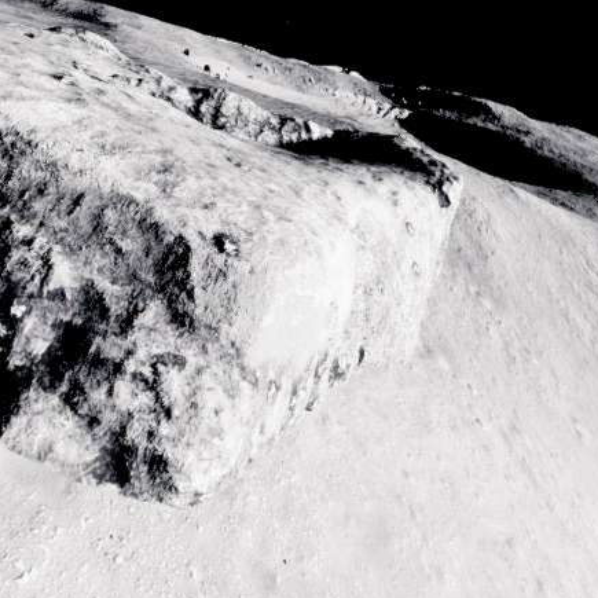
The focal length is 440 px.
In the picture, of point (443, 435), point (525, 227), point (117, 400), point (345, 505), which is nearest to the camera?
point (117, 400)

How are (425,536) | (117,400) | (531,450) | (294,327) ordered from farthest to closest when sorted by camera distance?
(531,450) → (425,536) → (294,327) → (117,400)

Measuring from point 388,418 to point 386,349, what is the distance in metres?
3.00

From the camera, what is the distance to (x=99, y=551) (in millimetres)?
5090

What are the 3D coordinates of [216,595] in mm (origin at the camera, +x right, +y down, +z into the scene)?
(-974, 3523, 5492)

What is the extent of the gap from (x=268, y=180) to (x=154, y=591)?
8.12 meters

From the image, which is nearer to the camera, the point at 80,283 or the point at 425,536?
the point at 80,283

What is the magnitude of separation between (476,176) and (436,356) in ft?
136

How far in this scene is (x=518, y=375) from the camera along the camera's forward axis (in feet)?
84.0

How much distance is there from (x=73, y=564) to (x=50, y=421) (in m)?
1.66

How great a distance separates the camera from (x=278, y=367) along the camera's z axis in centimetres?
767

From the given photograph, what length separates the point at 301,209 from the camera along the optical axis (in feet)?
31.3

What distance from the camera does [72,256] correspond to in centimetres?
638

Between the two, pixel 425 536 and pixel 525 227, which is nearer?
pixel 425 536

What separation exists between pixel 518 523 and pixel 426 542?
5.38 meters

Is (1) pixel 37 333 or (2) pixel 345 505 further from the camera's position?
(2) pixel 345 505

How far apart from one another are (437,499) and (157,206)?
29.9 ft

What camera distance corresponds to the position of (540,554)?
1197 centimetres

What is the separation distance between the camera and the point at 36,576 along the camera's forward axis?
456cm

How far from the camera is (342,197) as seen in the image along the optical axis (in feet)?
43.4

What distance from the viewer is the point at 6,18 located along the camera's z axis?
7758 cm

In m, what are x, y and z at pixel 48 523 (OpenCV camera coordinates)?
(-2.72, 2.43, 5.01)

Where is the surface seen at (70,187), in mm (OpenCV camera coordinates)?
(-3441, -1700, 6627)
